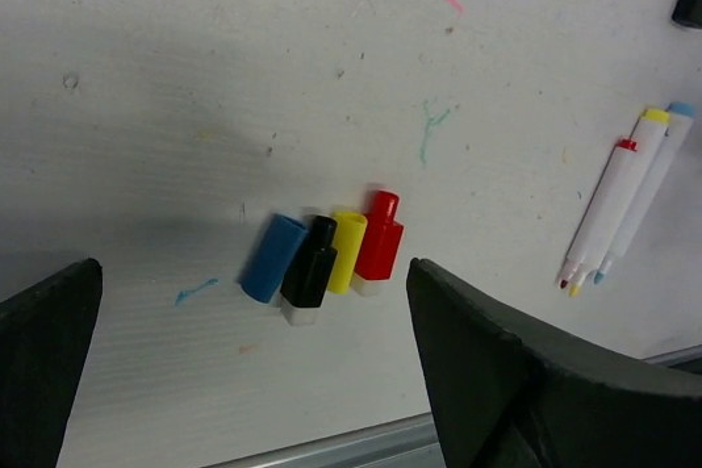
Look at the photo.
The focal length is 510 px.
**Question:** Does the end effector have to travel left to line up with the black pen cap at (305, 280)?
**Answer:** No.

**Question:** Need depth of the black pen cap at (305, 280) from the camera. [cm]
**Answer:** Looks like 18.5 cm.

